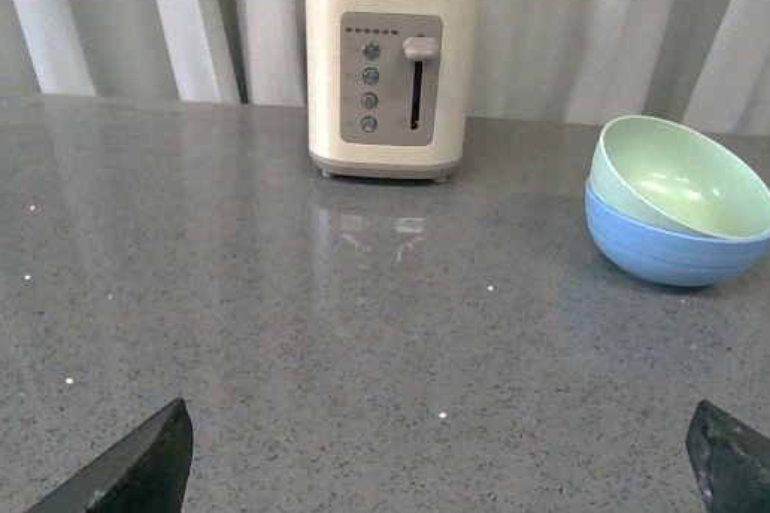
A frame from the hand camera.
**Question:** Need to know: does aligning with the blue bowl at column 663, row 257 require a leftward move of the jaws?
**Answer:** no

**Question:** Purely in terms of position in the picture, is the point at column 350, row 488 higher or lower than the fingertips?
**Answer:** lower

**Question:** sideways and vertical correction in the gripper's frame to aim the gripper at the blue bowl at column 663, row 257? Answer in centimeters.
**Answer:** right by 17.9cm / down by 10.3cm

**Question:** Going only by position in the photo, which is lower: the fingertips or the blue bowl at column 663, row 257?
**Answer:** the fingertips

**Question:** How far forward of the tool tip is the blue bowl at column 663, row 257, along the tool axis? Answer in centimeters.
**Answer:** 27.4cm

